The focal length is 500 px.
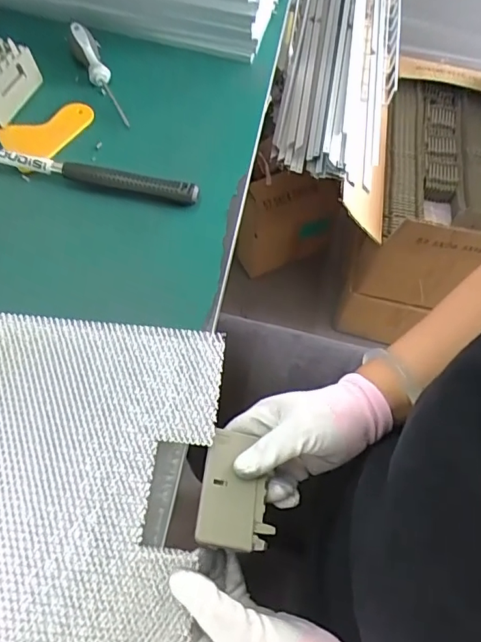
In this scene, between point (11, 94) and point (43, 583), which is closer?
point (43, 583)

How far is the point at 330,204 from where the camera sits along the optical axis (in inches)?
47.66

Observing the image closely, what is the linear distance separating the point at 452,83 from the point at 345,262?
50.0 centimetres

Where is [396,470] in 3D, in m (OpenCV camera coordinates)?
(0.097, 0.093, 0.314)

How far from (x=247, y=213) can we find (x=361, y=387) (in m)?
0.792

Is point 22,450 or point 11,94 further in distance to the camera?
point 11,94

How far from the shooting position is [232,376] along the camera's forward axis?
0.574m

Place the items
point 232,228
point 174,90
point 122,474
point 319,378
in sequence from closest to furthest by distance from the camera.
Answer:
point 122,474
point 232,228
point 319,378
point 174,90

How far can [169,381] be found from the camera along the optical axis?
1.312ft

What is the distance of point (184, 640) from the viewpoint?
32.6 cm

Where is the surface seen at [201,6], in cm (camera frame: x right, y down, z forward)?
(-4.4, -35.1, 55.0)

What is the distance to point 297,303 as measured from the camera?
4.695ft

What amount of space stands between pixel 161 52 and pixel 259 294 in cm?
81.2

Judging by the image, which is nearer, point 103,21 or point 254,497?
point 254,497

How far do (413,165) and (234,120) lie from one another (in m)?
0.567

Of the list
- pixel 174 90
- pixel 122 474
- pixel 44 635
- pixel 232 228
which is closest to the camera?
pixel 44 635

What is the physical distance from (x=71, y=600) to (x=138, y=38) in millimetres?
594

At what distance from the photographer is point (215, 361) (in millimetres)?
406

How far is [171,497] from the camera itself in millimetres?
367

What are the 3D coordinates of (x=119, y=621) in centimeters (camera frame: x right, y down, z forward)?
(-7.8, 19.4, 32.6)

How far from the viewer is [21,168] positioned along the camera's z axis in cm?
48.8

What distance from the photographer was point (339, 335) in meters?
1.284

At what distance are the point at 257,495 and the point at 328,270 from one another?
42.55 inches
